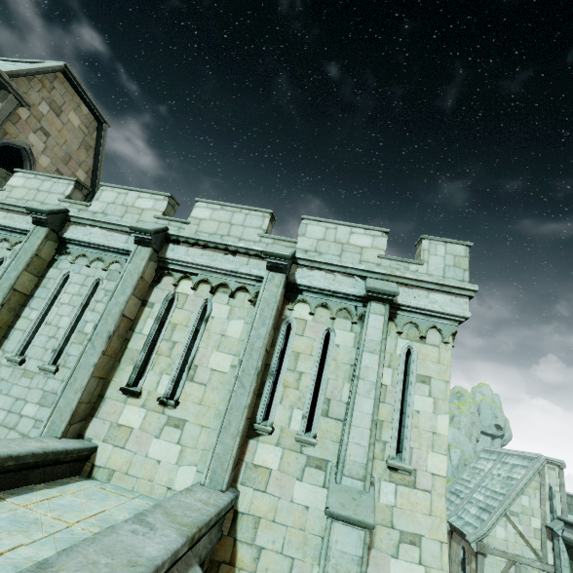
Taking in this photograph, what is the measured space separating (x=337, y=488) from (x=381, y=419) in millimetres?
1624

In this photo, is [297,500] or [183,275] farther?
[183,275]

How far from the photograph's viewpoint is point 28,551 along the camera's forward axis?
389cm

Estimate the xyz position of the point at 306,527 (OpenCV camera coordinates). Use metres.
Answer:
(0.39, 4.59, 6.06)

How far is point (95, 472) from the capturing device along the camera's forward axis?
267 inches

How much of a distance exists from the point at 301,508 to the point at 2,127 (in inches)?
666

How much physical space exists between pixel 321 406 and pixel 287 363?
1190 millimetres

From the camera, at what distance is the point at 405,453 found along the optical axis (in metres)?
6.40

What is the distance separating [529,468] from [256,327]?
25.1m

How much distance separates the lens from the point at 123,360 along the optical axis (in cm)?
779

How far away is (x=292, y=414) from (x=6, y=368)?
714 centimetres

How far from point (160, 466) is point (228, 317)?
3444 millimetres

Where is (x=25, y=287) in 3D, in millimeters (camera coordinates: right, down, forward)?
(-6987, 33, 8624)

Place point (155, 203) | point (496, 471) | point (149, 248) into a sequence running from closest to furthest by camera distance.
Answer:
point (149, 248)
point (155, 203)
point (496, 471)

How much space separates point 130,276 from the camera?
804 cm

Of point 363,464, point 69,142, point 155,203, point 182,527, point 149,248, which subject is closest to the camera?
point 182,527

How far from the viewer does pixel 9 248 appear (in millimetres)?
9339

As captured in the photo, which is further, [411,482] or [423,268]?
[423,268]

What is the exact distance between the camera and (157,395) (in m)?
7.38

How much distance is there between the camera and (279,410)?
7.00 metres

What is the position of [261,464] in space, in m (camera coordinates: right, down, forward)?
(-0.50, 3.69, 6.60)

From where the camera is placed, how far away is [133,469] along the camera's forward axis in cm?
676

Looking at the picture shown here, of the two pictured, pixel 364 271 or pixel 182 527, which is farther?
pixel 364 271
